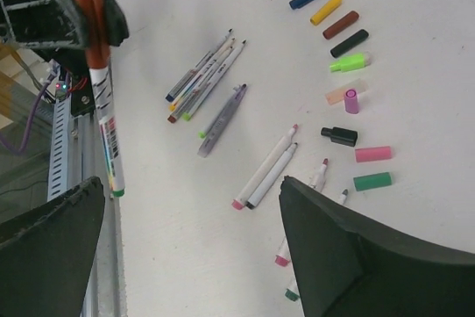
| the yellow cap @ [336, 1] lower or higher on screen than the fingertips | higher |
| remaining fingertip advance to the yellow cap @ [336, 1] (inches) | 12.4 |
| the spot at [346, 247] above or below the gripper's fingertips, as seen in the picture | below |
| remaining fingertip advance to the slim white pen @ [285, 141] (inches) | 6.0 |
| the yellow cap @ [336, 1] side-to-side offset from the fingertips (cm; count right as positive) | 17.2 |
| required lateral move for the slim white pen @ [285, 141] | right |
